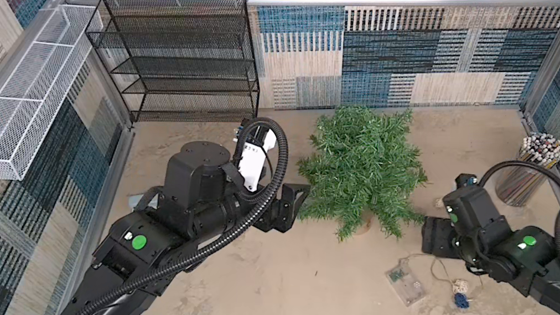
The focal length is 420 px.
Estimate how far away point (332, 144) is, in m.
0.741
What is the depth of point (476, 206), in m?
0.607
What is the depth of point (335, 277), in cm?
92.0
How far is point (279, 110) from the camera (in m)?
1.273
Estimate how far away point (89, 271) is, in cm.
43.4
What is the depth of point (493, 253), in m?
0.578
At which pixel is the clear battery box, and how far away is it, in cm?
(402, 277), 90.9 cm
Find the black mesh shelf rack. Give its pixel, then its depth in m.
(156, 51), 1.105 m
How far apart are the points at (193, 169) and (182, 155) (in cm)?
2.9
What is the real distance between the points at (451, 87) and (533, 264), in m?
0.782
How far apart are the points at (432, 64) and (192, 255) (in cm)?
90.8
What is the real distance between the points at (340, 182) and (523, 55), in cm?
72.3
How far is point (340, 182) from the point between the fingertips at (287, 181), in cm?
12.9
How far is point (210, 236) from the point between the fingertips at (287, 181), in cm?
18.3
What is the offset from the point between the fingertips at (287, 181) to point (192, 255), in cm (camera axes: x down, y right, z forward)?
7.0, -9.5, -19.2
